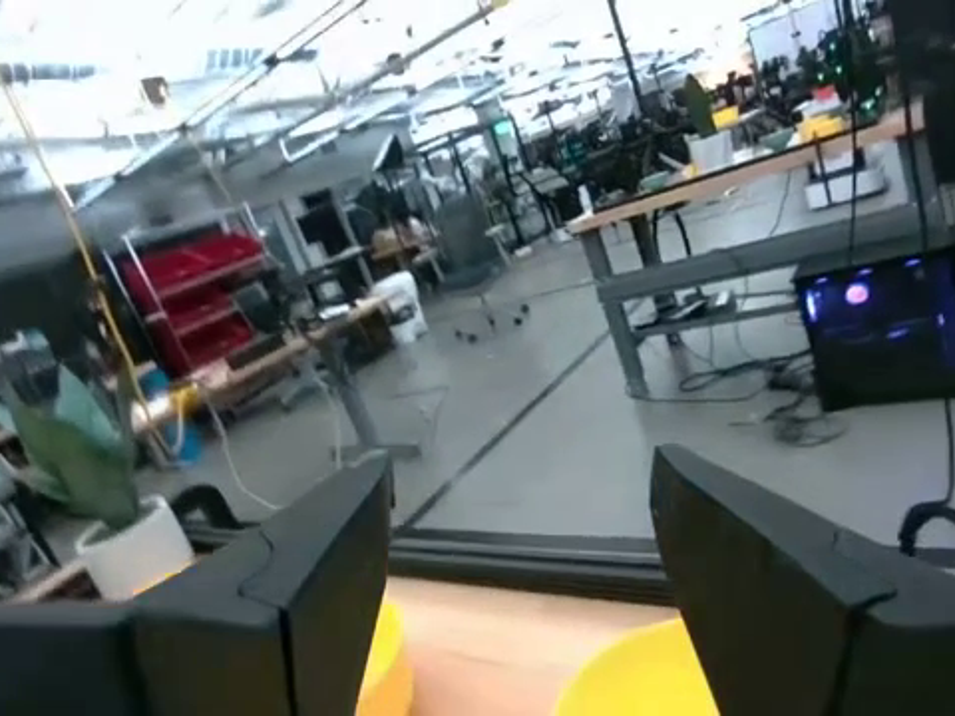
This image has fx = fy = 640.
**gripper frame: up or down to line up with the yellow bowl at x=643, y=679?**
Down.

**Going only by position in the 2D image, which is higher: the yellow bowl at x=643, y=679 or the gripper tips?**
The gripper tips.

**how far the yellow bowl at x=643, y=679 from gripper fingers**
231 millimeters.

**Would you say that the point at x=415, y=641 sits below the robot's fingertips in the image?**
Yes.

